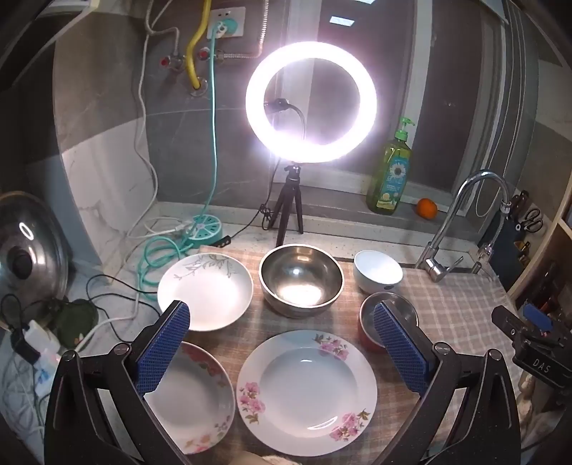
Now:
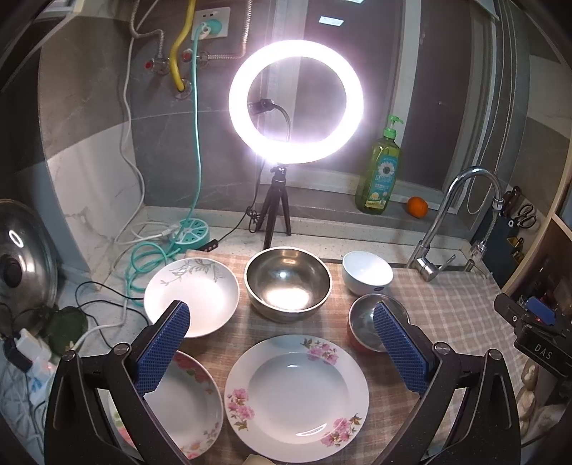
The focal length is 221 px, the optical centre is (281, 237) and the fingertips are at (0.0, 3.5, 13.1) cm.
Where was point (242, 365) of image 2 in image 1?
[255, 359]
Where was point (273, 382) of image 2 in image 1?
[284, 376]
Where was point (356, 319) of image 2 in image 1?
[366, 317]
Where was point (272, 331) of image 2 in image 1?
[284, 326]
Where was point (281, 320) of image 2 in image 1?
[293, 315]
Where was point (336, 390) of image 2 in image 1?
[346, 385]
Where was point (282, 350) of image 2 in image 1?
[294, 345]
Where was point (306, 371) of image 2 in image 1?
[318, 366]
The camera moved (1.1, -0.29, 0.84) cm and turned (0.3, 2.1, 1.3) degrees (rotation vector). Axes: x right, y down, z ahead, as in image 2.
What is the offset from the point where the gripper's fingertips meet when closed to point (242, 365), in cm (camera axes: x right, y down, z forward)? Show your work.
Same point in image 1: (255, 359)
Lens distortion: too large to triangulate
Depth by eye ~ 27.3 cm
Right of the camera ~ -5.6 cm
Down from the camera ~ 18.2 cm
From the fingertips = (right, down, depth) - fingertips = (-5.6, 18.2, 27.3) - (0.0, 3.5, 13.1) = (-5.6, 14.7, 14.2) cm
Between the fingers? no
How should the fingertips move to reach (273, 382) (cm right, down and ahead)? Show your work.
Same point in image 1: (284, 376)
Lens distortion: too large to triangulate
Depth by eye ~ 26.9 cm
Right of the camera ~ -1.2 cm
Down from the camera ~ 20.8 cm
From the fingertips = (right, down, depth) - fingertips = (-1.2, 20.8, 26.9) - (0.0, 3.5, 13.1) = (-1.2, 17.3, 13.8) cm
Between the fingers? no
